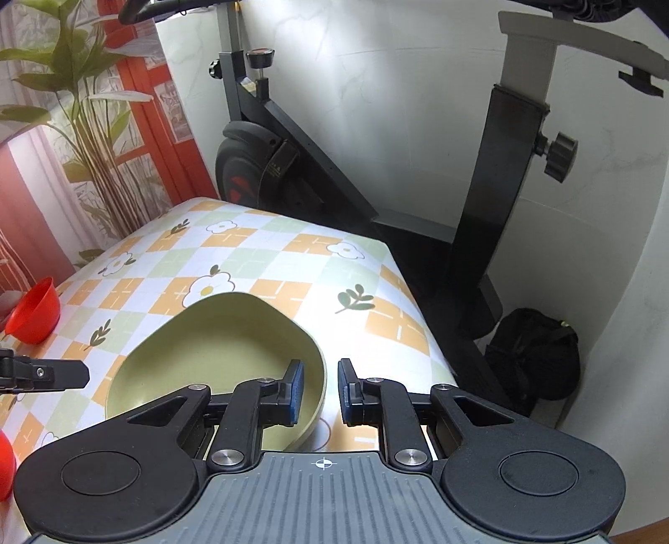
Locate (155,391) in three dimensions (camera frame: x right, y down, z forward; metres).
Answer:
(-0.109, 0.066, 0.179)

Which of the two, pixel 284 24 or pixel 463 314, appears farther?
pixel 284 24

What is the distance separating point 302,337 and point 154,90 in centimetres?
65.4

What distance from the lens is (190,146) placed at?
23.55 inches

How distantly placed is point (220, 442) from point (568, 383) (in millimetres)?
735

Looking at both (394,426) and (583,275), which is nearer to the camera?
(394,426)

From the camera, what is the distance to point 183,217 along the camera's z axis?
45.9cm

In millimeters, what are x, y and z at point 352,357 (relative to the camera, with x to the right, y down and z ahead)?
(22, 44, 210)

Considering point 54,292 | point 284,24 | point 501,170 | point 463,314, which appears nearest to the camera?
point 501,170

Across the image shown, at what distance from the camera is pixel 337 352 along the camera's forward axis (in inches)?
8.43

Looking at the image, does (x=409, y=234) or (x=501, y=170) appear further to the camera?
(x=409, y=234)

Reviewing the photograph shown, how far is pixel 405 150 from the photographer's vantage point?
70.1 cm

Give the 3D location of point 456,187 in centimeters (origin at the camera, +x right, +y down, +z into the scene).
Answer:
(32.1, -24.6, 65.7)

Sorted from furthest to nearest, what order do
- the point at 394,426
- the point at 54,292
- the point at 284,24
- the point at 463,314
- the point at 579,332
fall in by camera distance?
the point at 284,24, the point at 579,332, the point at 463,314, the point at 54,292, the point at 394,426

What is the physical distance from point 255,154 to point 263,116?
0.308ft

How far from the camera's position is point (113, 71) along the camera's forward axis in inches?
16.39

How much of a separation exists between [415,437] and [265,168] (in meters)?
0.665

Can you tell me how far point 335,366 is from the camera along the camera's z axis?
0.673 feet

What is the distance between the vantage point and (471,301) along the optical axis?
1.500ft

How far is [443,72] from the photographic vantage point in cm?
49.4

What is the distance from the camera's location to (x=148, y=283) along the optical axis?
1.110 feet

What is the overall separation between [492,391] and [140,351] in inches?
24.40

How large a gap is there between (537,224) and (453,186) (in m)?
0.222
